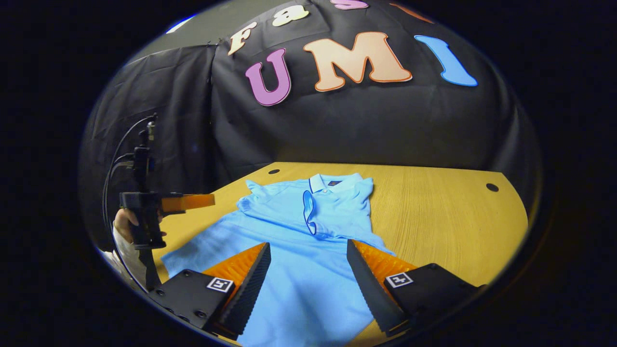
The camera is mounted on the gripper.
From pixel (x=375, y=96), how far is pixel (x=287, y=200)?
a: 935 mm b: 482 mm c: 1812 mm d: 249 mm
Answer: b: 482 mm
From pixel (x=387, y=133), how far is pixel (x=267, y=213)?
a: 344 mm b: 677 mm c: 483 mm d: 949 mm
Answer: c: 483 mm
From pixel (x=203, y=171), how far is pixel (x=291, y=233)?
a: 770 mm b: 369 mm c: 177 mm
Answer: a: 770 mm
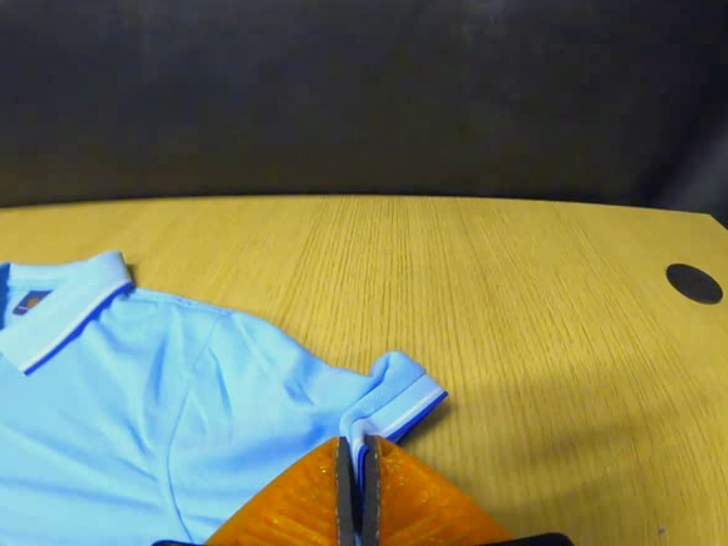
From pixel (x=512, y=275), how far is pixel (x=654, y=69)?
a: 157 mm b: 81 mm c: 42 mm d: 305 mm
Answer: d: 305 mm
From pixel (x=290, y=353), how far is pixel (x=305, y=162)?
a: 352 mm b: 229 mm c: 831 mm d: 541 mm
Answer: b: 229 mm
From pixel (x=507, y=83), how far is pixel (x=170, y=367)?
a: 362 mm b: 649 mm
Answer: a: 362 mm
